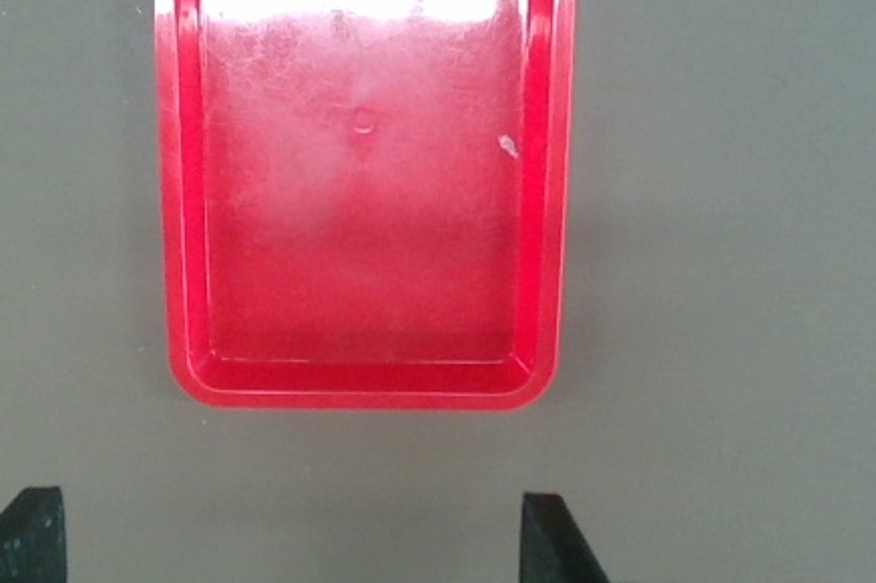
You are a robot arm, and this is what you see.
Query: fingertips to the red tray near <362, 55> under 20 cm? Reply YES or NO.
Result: NO
